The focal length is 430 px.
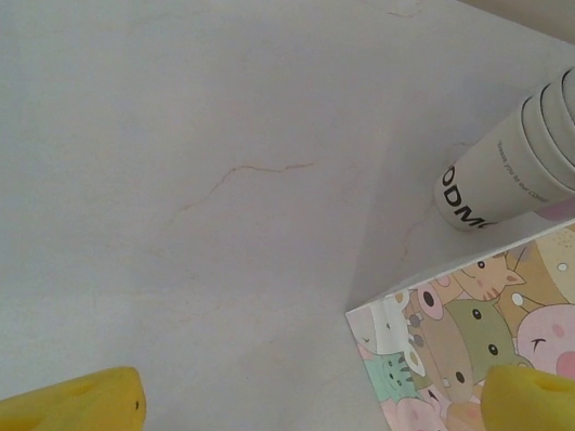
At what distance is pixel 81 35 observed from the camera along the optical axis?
0.317 m

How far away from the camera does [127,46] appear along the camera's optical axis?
1.078ft

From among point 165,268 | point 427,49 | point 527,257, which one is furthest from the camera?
point 427,49

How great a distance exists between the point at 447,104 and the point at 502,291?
32.1cm

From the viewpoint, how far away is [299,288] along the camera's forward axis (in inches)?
11.99

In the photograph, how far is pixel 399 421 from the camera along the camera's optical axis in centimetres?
27.5

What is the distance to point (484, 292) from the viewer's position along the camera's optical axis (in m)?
0.194

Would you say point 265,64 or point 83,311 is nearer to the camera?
point 83,311

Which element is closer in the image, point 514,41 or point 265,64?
point 265,64

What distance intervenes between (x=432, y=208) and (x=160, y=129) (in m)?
0.243

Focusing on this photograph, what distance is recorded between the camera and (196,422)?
0.806 feet

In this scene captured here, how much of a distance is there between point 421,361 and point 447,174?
0.639 ft

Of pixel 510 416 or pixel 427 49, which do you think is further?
pixel 427 49

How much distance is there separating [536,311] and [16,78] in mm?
330

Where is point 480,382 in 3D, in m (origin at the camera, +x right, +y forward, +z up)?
(0.096, 0.205, -0.084)

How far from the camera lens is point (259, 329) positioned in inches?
11.09

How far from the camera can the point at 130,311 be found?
0.257 m

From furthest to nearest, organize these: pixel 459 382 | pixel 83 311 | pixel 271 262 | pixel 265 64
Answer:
1. pixel 265 64
2. pixel 271 262
3. pixel 83 311
4. pixel 459 382

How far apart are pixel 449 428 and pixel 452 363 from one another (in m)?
0.043

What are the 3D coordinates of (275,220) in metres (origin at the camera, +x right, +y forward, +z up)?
(-0.009, 0.319, -0.004)

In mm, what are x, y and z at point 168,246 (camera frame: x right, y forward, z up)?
(-77, 281, -20)

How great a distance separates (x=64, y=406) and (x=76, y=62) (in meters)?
0.294

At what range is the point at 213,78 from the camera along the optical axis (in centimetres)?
34.9
